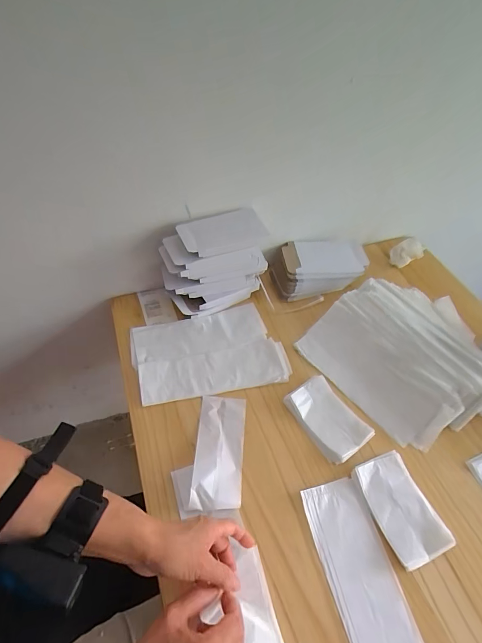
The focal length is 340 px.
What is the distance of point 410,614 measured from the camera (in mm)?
400

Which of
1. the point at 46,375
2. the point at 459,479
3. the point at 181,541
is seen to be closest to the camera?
the point at 181,541

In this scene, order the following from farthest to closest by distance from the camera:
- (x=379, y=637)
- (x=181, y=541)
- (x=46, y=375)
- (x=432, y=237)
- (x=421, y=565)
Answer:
(x=432, y=237), (x=46, y=375), (x=421, y=565), (x=379, y=637), (x=181, y=541)

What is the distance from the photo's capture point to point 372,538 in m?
0.45

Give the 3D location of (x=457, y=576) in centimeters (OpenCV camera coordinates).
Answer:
(27.5, 32.5, 42.8)

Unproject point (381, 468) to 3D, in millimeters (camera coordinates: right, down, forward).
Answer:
(206, 215, 493)

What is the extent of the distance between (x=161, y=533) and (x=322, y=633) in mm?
243

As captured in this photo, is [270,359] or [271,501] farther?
[270,359]

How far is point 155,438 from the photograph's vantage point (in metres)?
0.52

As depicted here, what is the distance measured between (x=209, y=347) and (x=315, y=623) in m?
0.41

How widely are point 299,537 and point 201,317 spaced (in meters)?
0.40

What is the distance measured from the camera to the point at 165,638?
294 millimetres

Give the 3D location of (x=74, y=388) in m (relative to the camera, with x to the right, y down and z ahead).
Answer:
(-0.423, 0.169, 0.851)

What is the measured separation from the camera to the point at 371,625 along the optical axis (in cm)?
39.5

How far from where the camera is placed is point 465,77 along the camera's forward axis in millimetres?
577

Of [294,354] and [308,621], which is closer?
[308,621]

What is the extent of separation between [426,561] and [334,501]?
0.409 feet

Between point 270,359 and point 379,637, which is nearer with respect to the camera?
point 379,637

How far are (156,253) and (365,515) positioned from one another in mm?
539

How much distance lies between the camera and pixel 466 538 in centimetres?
45.7

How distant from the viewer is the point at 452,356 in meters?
0.56

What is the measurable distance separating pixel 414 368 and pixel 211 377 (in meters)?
0.34

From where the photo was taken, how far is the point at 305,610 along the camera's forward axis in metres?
0.40
